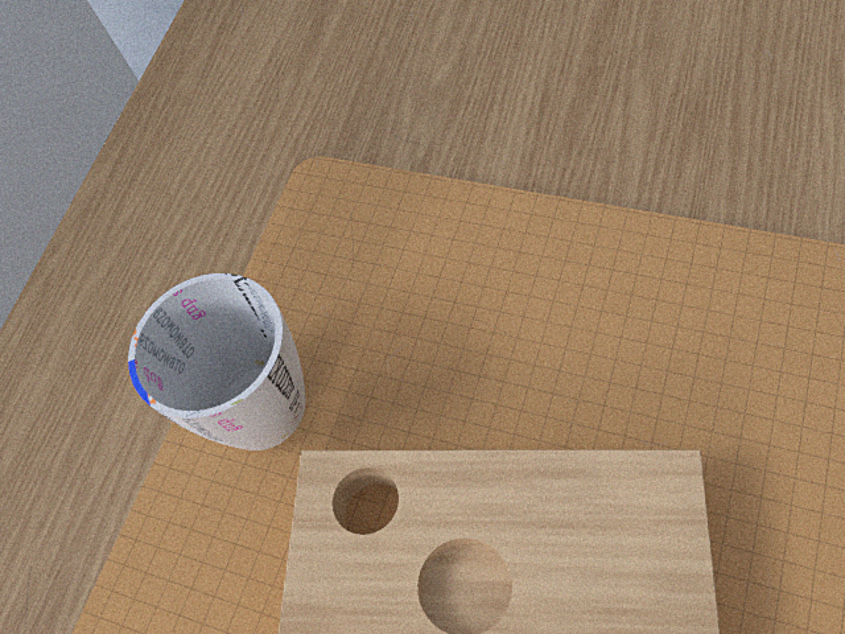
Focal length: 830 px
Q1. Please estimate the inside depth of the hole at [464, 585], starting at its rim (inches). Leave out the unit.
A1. 0.4

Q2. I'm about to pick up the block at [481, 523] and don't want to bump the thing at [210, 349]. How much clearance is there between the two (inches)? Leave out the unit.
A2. 0.6

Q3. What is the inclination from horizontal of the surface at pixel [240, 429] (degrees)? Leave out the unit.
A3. 83

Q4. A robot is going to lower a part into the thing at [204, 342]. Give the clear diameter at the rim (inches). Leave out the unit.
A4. 2.6

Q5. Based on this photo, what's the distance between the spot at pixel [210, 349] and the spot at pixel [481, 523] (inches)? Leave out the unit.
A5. 6.6

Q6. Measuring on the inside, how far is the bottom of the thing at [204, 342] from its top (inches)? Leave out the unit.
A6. 3.0

